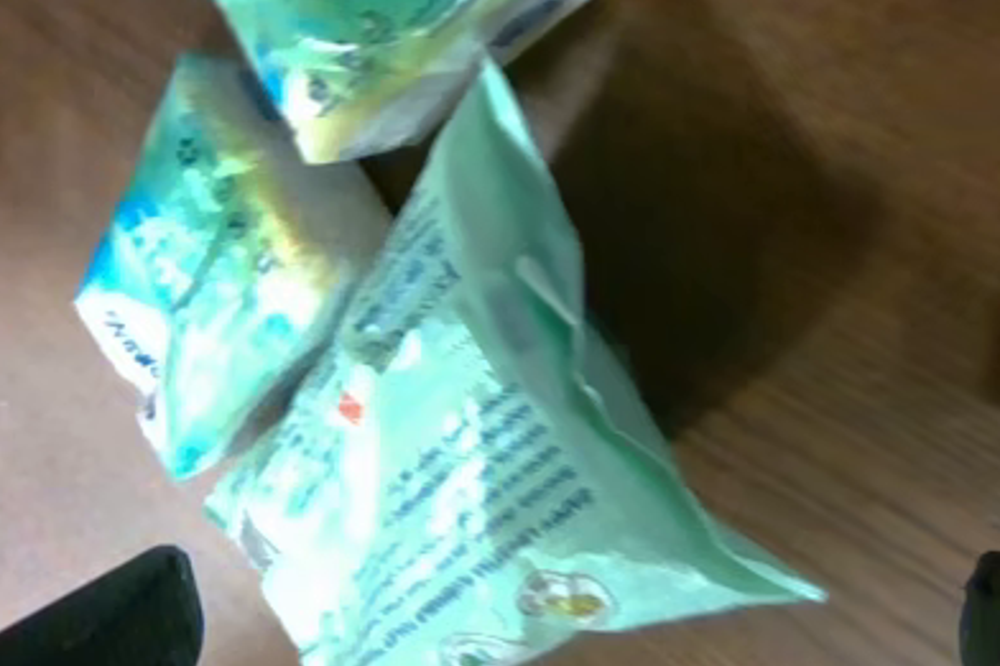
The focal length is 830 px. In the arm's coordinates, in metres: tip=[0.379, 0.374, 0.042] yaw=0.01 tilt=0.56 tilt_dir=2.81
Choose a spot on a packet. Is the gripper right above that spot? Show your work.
Packet: pixel (463, 514)
Going straight down, the gripper lands at: (598, 571)
Gap right in the image: about -0.018 m
Gap up in the image: about 0.003 m
Image right, in the arm's axes = (cos(yaw), sin(yaw)) = (cos(0.01), sin(0.01)) = (1.000, 0.010)
Image up, in the arm's axes = (-sin(yaw), cos(yaw)) = (-0.010, 1.000)
Move = gap right * image right + gap up * image up = -0.018 * (1.000, 0.010) + 0.003 * (-0.010, 1.000) = (-0.018, 0.003) m
Target = tip + move = (0.379, 0.374) + (-0.018, 0.003) = (0.361, 0.377) m
Length of the move = sqrt((-0.018)^2 + 0.003^2) = 0.018 m
Lined up (within 0.02 m)? 0.018 < 0.02, so yes
